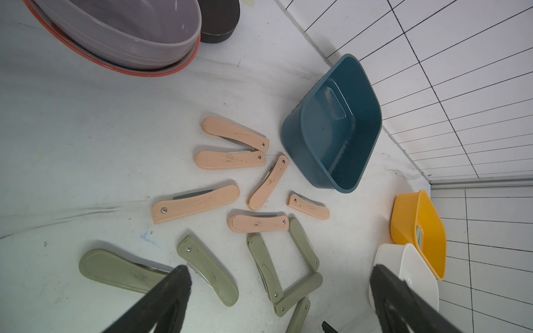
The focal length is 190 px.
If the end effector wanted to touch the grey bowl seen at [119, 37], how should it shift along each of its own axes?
Left: 10.9 centimetres, up: 10.5 centimetres, forward: 9.2 centimetres
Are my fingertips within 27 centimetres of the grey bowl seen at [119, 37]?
Yep
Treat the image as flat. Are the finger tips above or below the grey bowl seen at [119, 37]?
Below
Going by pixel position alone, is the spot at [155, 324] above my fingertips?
Nope
